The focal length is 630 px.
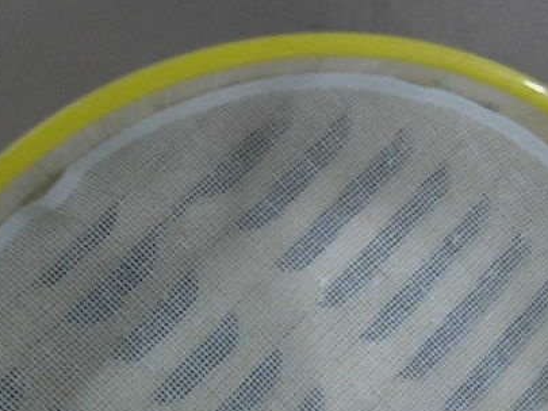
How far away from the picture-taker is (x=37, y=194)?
0.15m

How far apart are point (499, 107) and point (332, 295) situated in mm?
68

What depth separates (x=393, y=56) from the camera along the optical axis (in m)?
0.15

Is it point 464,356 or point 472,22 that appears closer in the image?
point 464,356

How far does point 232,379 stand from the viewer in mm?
169

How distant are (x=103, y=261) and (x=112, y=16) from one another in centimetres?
8.7

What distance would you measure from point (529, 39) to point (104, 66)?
0.486 feet

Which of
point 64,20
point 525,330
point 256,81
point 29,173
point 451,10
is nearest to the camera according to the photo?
point 29,173

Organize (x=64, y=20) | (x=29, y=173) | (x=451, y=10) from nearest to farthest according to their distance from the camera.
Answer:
(x=29, y=173), (x=64, y=20), (x=451, y=10)

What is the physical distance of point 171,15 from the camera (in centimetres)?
21.0

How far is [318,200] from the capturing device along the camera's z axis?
0.18 meters

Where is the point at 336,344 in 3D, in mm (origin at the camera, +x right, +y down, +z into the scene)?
(18, 39, 175)

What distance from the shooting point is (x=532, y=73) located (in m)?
0.23

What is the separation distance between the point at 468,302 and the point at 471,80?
0.06 metres

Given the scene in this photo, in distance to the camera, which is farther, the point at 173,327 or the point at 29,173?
the point at 173,327

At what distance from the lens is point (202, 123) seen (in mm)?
165

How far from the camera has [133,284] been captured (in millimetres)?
168

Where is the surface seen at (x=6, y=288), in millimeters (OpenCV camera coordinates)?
(-66, 21, 155)

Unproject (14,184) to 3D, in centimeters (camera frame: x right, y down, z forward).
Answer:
(-5.7, -0.5, 13.8)

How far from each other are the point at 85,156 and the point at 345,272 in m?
0.08

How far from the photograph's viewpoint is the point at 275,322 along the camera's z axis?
6.82 inches

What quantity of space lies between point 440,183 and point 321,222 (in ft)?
0.12

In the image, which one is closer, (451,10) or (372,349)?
(372,349)
